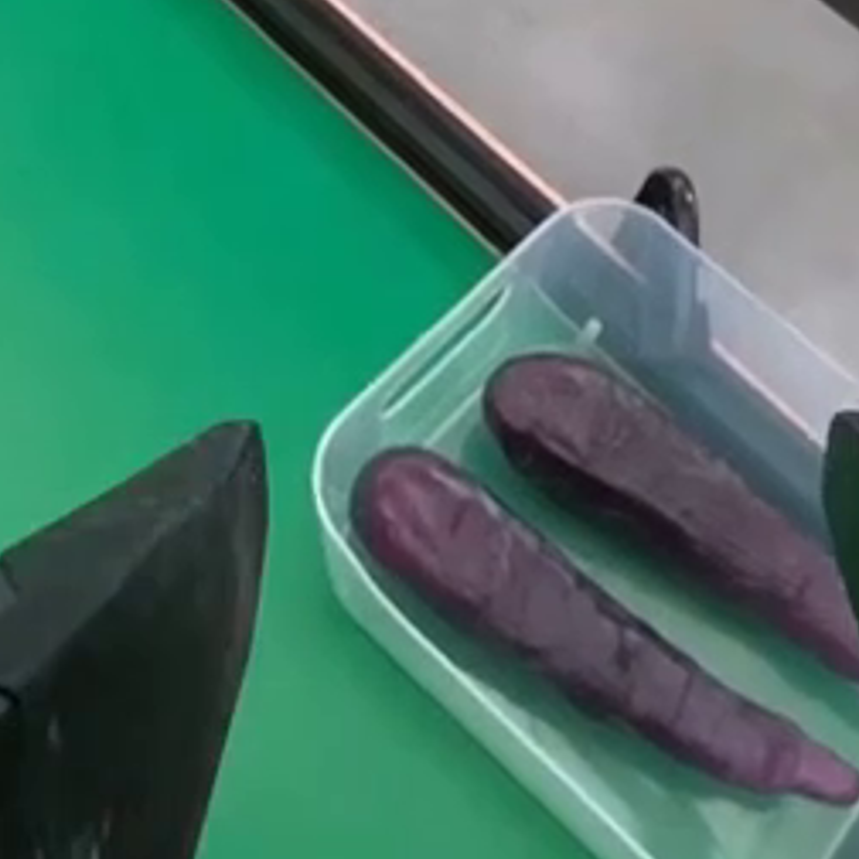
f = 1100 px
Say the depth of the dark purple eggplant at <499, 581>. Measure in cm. 31.3 cm.
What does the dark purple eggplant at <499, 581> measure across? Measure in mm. 30 mm.
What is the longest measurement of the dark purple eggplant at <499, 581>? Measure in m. 0.149 m.
